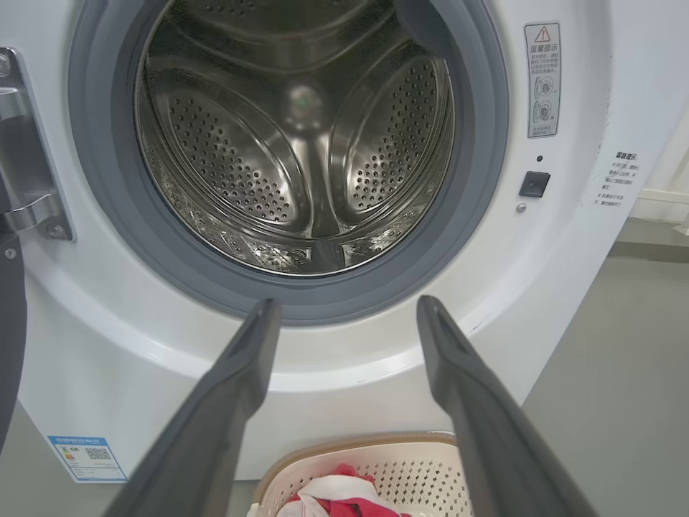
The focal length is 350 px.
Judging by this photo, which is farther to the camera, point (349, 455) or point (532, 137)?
point (349, 455)

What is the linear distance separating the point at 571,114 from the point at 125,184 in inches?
13.41

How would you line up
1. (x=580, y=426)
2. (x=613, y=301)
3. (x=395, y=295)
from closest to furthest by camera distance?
(x=395, y=295) < (x=580, y=426) < (x=613, y=301)

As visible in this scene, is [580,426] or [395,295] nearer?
[395,295]

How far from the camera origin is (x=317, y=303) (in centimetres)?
32.5

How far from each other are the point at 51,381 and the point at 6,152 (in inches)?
9.28

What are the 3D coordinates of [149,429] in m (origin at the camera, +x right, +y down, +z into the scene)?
(-0.213, 0.187, 0.385)

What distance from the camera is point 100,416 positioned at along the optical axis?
371 millimetres

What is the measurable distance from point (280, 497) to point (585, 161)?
0.446 metres

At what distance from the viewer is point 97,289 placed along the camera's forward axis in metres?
0.299

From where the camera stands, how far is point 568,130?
25.9 centimetres

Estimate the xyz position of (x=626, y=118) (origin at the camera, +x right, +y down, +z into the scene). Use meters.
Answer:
(0.201, -0.100, 0.241)

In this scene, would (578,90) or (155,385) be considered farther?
(155,385)

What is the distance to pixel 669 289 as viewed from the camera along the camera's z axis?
96.3 centimetres

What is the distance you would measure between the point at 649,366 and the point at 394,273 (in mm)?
758

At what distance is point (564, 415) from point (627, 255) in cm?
76.9

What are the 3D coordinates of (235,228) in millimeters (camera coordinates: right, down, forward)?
(-107, -29, 345)

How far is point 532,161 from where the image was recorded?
27.1 centimetres

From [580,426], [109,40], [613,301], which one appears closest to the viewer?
[109,40]

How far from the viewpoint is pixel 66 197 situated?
0.831 feet

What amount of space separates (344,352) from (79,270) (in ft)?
0.806

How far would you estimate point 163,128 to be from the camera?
0.303 meters

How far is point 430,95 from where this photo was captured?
0.271 metres
